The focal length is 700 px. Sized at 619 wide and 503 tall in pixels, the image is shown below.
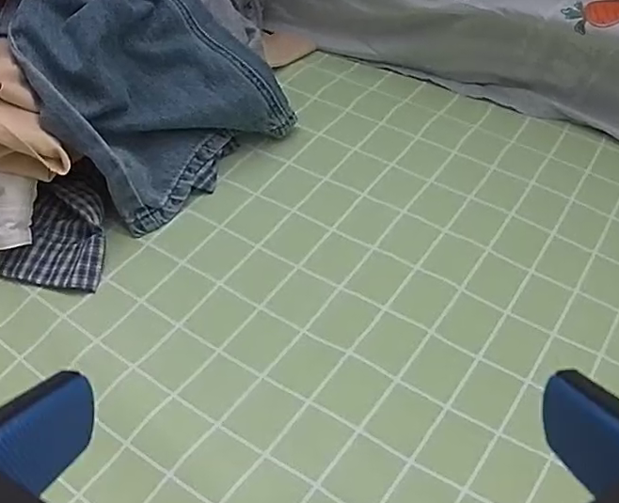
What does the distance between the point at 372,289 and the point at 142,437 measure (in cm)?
19.5

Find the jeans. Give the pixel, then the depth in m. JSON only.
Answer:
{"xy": [122, 50], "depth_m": 0.550}

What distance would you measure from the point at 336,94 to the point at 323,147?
0.281 feet

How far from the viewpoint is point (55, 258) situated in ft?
1.74

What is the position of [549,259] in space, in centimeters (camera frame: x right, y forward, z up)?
(18.7, 52.4, -0.8)

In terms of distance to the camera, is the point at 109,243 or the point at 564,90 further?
the point at 564,90

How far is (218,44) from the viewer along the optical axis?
0.59m

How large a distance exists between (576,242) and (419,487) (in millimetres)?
249

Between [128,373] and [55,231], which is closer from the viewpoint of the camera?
[128,373]

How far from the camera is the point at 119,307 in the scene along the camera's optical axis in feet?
1.65

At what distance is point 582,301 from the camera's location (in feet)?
1.62

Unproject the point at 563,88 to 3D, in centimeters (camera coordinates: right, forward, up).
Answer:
(24.7, 63.7, 15.6)

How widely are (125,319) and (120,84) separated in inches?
7.71

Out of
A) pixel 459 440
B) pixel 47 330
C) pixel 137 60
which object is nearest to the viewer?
pixel 459 440

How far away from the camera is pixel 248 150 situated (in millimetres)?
624

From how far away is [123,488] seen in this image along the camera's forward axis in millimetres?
405

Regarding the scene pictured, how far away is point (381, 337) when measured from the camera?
481 mm

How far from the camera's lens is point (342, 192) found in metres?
0.58
